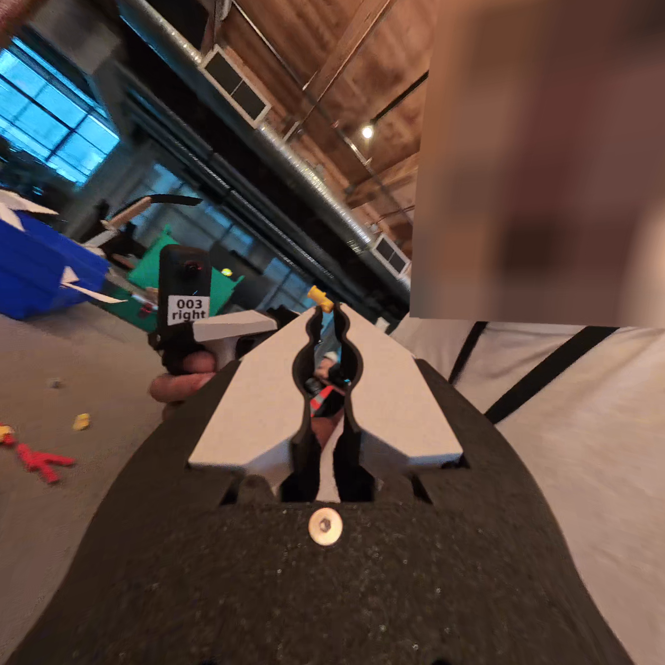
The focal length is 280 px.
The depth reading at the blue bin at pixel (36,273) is 0.3 m.
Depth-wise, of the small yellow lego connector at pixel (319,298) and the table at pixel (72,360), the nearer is the small yellow lego connector.
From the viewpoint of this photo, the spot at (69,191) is 5.0 m away.
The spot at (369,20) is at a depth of 2.0 m.
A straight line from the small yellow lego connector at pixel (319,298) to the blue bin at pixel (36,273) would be 0.4 m long.
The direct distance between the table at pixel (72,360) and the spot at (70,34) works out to 5.9 m.
